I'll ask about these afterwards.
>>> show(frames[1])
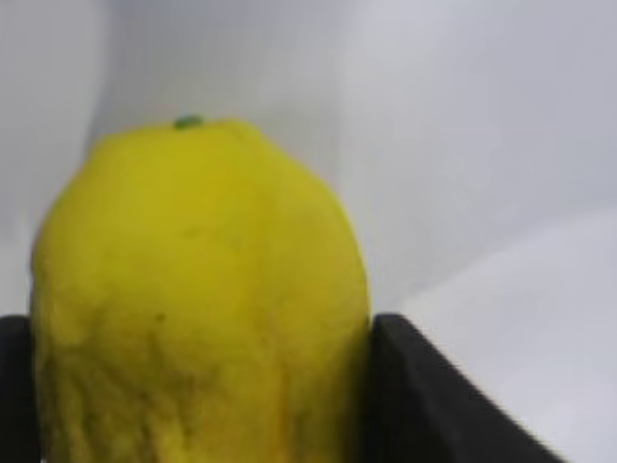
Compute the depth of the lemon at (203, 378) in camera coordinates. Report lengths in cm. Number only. 10.8
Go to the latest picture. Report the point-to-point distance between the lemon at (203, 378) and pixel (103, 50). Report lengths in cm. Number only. 5.6
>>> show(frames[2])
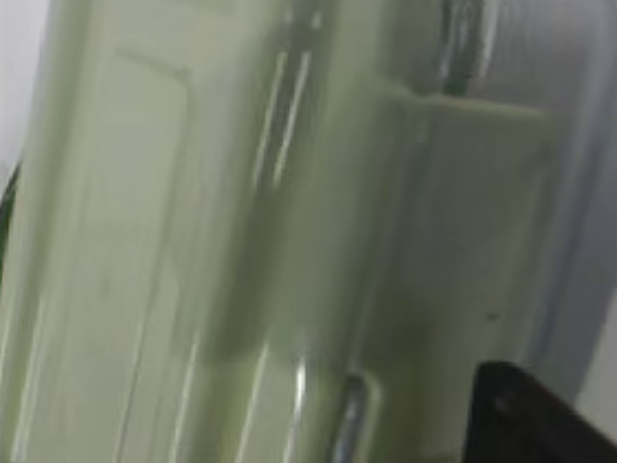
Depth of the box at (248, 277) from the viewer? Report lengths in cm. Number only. 13.2
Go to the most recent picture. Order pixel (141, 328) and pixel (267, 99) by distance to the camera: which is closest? pixel (267, 99)
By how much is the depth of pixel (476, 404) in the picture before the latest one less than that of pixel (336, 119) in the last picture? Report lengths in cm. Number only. 2.4
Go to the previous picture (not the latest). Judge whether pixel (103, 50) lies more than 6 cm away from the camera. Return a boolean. true
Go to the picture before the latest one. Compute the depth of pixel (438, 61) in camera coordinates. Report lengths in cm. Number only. 13.8
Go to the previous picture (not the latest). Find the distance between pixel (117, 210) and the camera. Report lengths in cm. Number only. 11.5
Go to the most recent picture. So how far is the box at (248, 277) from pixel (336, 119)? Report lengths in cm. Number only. 2.4
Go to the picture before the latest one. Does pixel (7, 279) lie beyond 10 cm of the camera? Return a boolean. true
